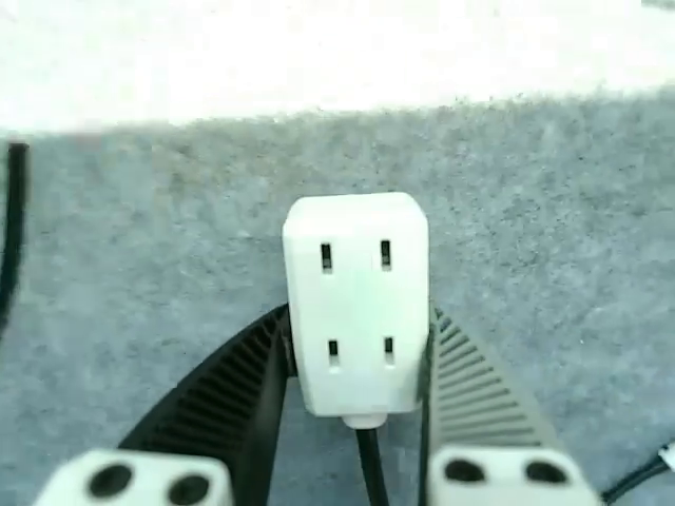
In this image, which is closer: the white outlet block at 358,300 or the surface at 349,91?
white outlet block at 358,300
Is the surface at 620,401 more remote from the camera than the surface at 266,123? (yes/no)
yes
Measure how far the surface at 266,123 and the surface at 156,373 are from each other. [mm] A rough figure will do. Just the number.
89
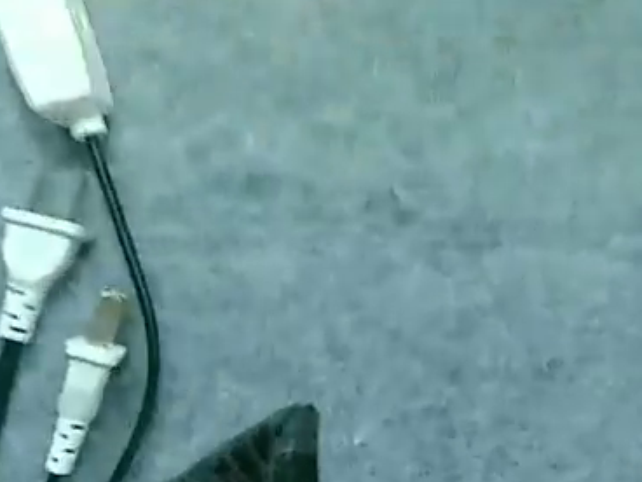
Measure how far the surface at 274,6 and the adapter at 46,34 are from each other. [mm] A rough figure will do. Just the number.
77
